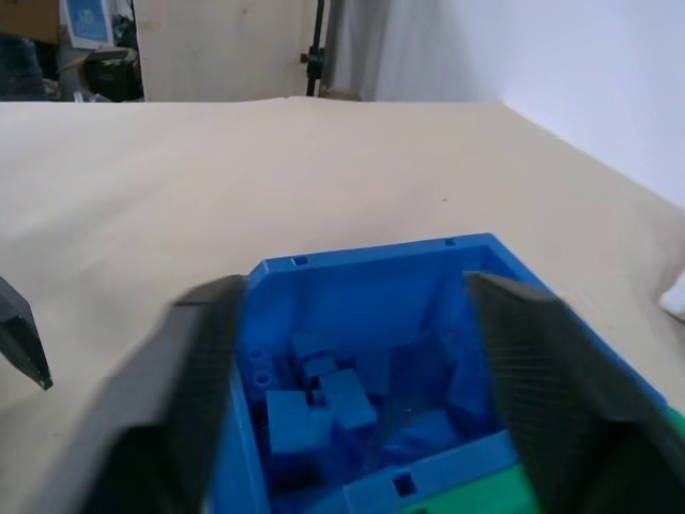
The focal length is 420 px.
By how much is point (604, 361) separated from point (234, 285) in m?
0.071

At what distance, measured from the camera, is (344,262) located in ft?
0.694

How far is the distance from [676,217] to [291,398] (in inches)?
22.54

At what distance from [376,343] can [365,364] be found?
14 mm

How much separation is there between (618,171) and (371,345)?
60.0cm

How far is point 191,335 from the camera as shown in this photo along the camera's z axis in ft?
0.228

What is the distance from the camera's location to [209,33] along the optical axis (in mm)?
932

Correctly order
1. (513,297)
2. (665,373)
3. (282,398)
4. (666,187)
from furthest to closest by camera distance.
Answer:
(666,187) → (665,373) → (282,398) → (513,297)

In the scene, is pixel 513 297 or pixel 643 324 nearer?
pixel 513 297

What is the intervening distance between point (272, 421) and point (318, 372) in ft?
0.118

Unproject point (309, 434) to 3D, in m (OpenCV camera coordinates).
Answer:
(-0.012, 0.080, 0.188)

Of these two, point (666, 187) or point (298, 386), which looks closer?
point (298, 386)

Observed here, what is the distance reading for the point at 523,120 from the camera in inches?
28.74

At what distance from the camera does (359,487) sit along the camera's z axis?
0.134m

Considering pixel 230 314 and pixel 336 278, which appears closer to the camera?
pixel 230 314

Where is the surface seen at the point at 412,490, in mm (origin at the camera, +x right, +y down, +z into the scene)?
(25, 76, 135)

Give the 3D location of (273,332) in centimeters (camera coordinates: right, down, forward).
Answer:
(-3.3, 4.0, 22.2)

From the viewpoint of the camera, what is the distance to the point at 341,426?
195 millimetres

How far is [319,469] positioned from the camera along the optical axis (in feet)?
0.630

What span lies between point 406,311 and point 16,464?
213 mm

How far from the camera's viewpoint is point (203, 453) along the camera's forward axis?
0.070 meters

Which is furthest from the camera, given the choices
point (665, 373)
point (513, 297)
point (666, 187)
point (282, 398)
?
point (666, 187)

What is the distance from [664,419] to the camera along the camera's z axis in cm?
5.9
